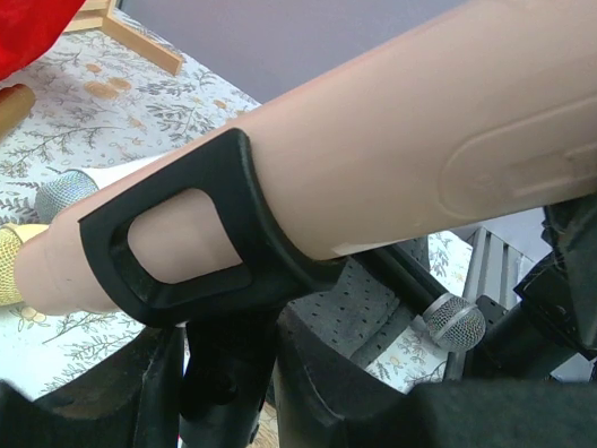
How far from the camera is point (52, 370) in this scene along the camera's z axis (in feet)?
0.873

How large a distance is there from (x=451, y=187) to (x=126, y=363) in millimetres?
66

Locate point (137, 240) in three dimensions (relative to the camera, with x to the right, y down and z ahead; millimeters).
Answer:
(-33, 3, 97)

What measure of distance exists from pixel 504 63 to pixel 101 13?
72.5 centimetres

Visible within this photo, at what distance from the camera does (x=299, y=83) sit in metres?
0.786

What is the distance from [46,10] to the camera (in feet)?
1.168

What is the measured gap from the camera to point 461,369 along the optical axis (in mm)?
465

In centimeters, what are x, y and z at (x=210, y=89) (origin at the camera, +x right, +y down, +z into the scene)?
(-12.8, -19.2, 69.7)

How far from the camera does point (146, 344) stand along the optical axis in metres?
0.100

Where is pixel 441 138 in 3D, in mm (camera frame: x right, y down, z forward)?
(21, -12, 75)

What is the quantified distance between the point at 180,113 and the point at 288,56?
256mm

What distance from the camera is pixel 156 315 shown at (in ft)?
0.326

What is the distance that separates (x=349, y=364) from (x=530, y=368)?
42.1 cm

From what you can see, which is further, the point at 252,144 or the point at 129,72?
the point at 129,72

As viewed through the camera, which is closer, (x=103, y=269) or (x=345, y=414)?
(x=345, y=414)

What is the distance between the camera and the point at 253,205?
83mm

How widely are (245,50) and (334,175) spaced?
0.772 m

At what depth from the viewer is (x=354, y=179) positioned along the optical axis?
0.261 ft

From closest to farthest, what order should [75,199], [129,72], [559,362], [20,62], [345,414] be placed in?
[345,414] < [75,199] < [20,62] < [559,362] < [129,72]

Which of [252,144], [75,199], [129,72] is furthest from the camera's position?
[129,72]

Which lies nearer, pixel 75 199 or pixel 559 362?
pixel 75 199

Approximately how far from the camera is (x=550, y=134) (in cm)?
7.1

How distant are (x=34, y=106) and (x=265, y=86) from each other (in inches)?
16.50
